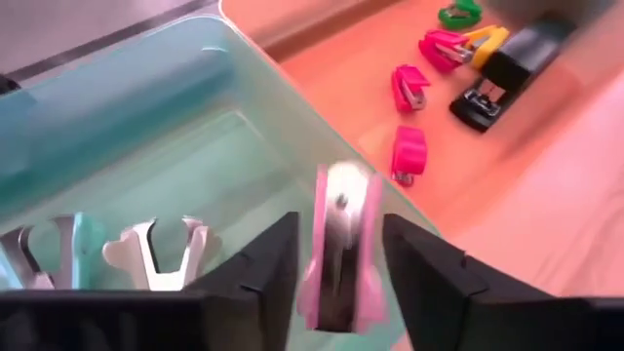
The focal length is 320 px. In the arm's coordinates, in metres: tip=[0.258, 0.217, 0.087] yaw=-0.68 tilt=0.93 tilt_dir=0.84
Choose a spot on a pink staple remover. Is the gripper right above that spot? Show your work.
Pink staple remover: at (340, 243)
Spot straight below the gripper: (343, 233)
Offset right in the image ≈ -0.003 m
Offset up in the image ≈ -0.008 m
Image right, in the arm's axes = (cos(yaw), sin(yaw)) = (cos(-0.68), sin(-0.68)) = (0.778, -0.629)
Image up, in the arm's axes = (-sin(yaw), cos(yaw)) = (0.629, 0.778)
Move = offset right × image right + offset up × image up = -0.003 × (0.778, -0.629) + (-0.008) × (0.629, 0.778) = (-0.007, -0.004) m
Goal = tip + move = (0.258, 0.217) + (-0.007, -0.004) = (0.251, 0.213) m
Distance to move = √((-0.007)² + (-0.004)²) = 0.008 m
Lined up (within 0.02 m)? 0.008 < 0.02, so yes
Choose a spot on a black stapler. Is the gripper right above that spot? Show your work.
Black stapler: at (507, 72)
Spot straight below the gripper: (343, 233)
Offset right in the image ≈ 0.120 m
Offset up in the image ≈ 0.129 m
Image right, in the arm's axes = (cos(yaw), sin(yaw)) = (cos(-0.68), sin(-0.68)) = (0.778, -0.629)
Image up, in the arm's axes = (-sin(yaw), cos(yaw)) = (0.629, 0.778)
Move = offset right × image right + offset up × image up = 0.120 × (0.778, -0.629) + 0.129 × (0.629, 0.778) = (0.175, 0.025) m
Goal = tip + move = (0.258, 0.217) + (0.175, 0.025) = (0.433, 0.242) m
Distance to move = √(0.175² + 0.025²) = 0.177 m
Lined up (within 0.02 m)? 0.177 ≥ 0.02, so no
